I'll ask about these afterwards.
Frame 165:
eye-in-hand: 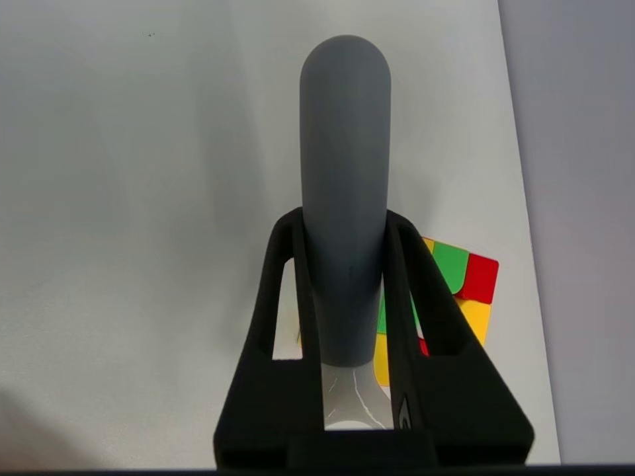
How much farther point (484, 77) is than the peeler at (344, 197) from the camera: 15.0 cm.
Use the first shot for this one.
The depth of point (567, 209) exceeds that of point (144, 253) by 8.1 cm.
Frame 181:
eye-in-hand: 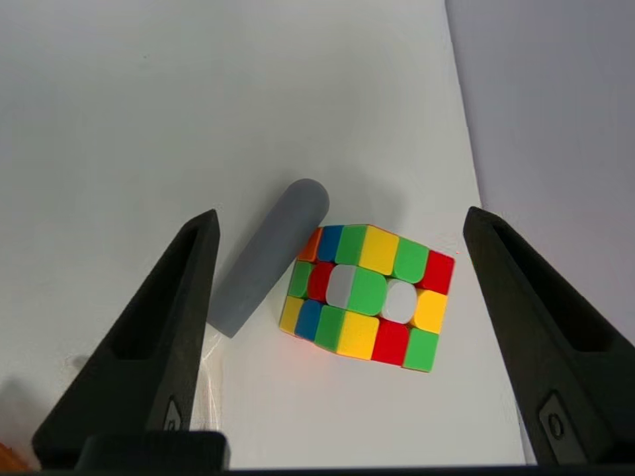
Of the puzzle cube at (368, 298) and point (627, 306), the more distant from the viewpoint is point (627, 306).
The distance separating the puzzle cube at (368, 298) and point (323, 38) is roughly 15.0 cm.
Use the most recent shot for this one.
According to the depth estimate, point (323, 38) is 23.9 cm from the camera.
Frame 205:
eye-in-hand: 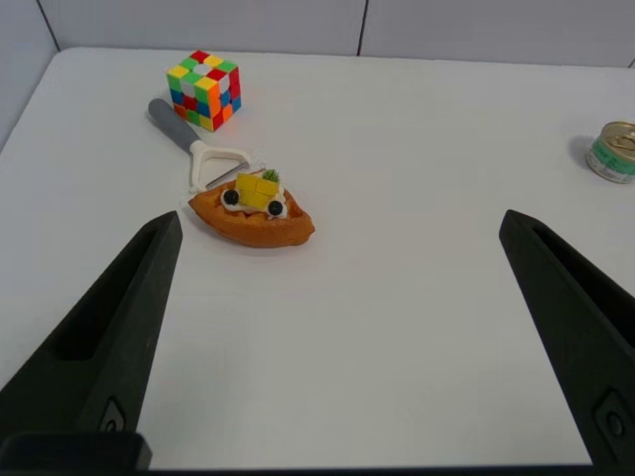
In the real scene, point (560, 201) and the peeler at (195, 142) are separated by 39.5 cm, point to point.
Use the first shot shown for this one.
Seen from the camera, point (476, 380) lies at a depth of 7.4 cm.
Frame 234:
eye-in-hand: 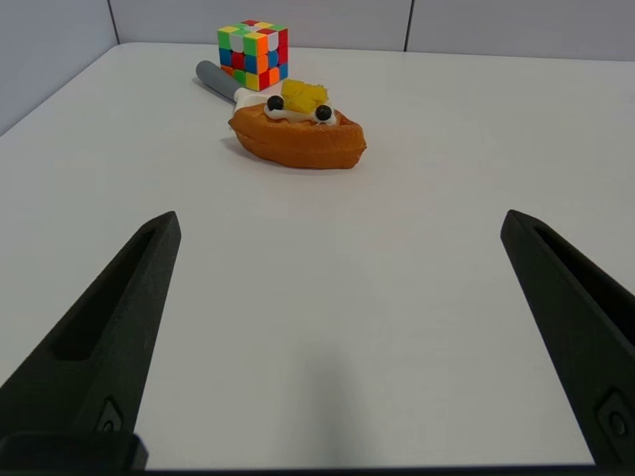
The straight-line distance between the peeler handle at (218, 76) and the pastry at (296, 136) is 18.3 cm.
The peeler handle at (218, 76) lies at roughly 45.6 cm from the camera.
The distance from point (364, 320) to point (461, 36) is 50.1 cm.
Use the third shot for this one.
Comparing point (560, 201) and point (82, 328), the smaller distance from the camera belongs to point (82, 328).
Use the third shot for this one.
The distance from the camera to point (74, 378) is 6.9 cm.
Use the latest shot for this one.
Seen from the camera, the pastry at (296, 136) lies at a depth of 32.8 cm.
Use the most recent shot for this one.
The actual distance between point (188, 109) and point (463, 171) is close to 27.5 cm.
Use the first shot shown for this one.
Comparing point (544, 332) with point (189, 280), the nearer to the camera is point (189, 280).
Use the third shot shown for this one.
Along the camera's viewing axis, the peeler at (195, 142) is 45.0 cm out.
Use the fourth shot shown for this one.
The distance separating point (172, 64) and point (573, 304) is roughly 55.2 cm.
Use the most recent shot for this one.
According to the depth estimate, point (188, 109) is 43.5 cm from the camera.
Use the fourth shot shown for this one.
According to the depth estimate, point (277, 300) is 24.4 cm from the camera.
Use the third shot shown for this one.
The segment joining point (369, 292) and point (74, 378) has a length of 32.1 cm.
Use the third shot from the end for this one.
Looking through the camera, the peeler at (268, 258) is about 20.0 cm away.
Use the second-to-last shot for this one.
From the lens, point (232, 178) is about 44.4 cm away.
